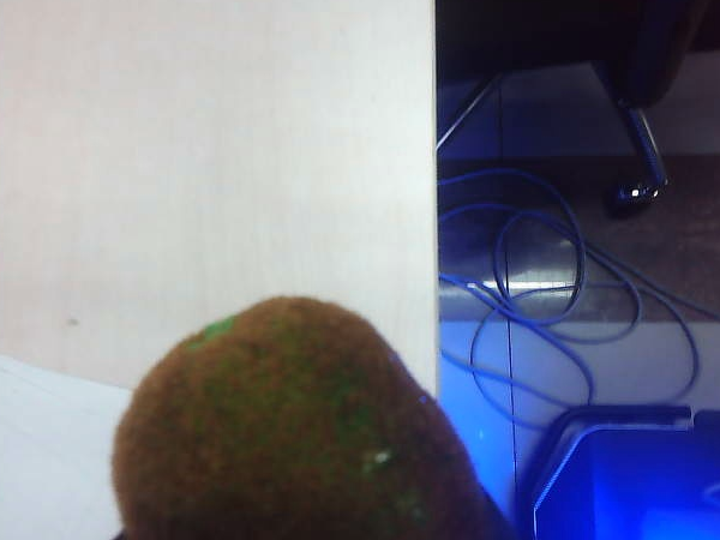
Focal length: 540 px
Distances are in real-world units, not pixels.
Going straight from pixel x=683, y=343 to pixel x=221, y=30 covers 0.906 m.
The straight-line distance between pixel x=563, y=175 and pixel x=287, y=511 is 0.972 m.
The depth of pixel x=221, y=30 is 0.225 m.
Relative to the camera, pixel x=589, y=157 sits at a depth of 0.952 m.
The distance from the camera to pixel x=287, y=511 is 0.071 m.
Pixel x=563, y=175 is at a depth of 0.949 m.
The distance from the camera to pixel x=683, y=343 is 0.879 m.
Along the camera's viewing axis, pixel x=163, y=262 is 0.204 m out.
